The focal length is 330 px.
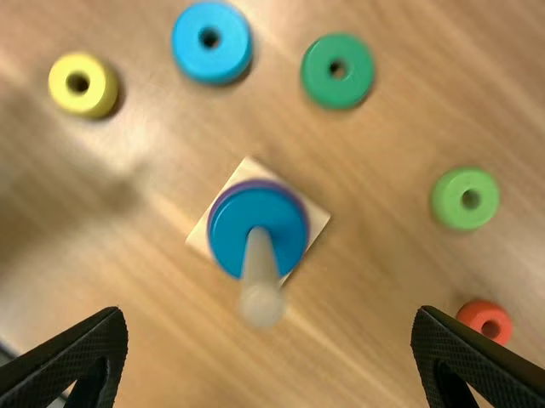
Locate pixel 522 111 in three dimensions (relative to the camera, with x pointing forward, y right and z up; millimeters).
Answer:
(284, 222, 82)

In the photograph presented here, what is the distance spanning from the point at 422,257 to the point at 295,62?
20.2 cm

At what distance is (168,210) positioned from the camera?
0.28 meters

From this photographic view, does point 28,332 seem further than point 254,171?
Yes

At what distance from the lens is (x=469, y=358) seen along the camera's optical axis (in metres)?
0.07

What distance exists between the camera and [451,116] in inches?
11.09

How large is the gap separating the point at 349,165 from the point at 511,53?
0.17 meters

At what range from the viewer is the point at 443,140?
283 millimetres

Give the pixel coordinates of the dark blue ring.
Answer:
(231, 234)

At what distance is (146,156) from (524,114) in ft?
1.07

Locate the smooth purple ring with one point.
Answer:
[265,182]

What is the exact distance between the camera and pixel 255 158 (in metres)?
0.28

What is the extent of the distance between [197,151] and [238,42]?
91mm

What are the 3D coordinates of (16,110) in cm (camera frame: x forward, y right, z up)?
(26.6, -20.4, 7.8)

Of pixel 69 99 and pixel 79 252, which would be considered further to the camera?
pixel 79 252

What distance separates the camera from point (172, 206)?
0.28 m

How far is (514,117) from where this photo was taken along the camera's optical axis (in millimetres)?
284

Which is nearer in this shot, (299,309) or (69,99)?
(69,99)

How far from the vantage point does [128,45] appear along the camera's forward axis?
0.27 meters
